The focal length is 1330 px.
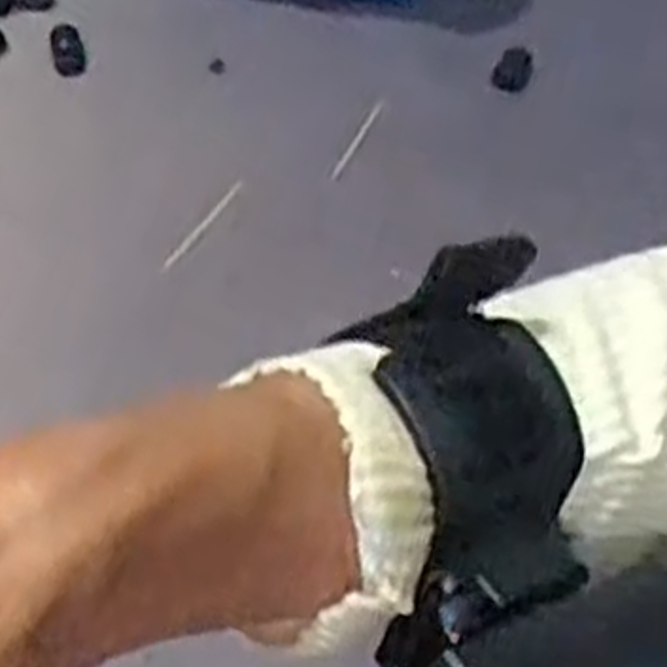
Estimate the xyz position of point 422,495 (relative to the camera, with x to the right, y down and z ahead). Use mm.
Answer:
(16, 29, 239)

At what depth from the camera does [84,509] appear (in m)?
0.199

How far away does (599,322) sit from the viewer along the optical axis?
282 millimetres

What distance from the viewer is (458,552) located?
0.830ft

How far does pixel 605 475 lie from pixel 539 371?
28mm

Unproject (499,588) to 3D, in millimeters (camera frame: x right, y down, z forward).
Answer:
(31, 47, 253)

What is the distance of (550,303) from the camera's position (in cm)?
28.5

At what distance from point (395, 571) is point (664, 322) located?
0.296 ft

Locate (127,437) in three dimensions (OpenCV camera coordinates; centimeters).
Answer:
(-3.2, 1.6, 20.7)

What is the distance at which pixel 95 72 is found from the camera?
0.585 meters

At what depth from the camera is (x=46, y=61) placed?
587mm

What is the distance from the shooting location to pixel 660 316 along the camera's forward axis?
0.285 m

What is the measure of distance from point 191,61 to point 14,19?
8.5 centimetres

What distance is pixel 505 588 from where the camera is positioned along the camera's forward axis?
253 mm

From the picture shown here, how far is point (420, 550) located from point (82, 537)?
66 millimetres

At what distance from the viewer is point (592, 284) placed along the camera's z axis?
0.952 ft
